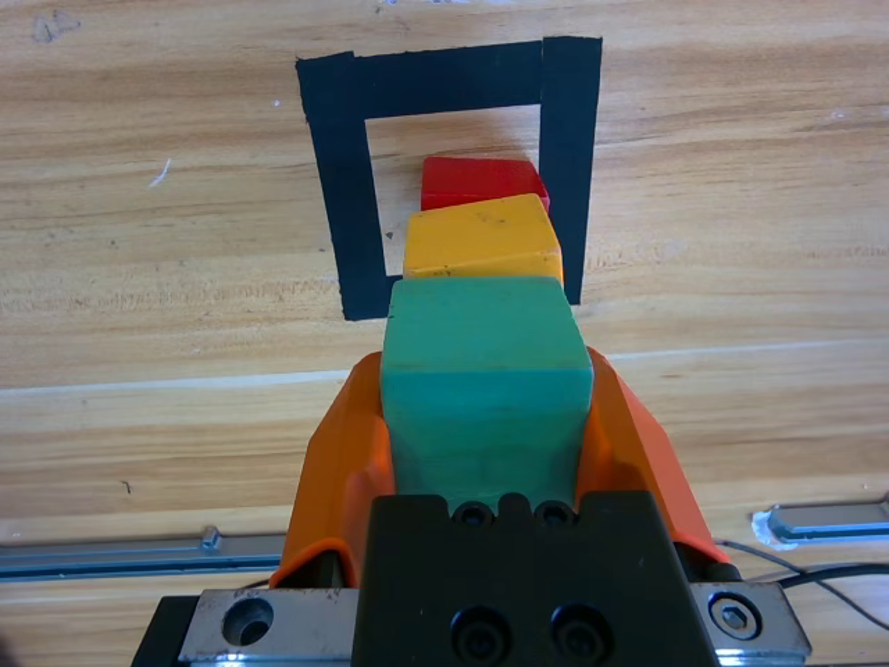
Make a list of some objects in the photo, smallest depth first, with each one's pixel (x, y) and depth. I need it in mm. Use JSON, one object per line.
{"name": "yellow block", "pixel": [516, 235], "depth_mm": 144}
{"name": "red block", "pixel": [446, 181], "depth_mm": 180}
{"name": "black tape square", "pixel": [341, 92], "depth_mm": 188}
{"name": "metal rail", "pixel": [799, 524], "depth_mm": 303}
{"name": "metal rail", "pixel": [211, 552], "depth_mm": 312}

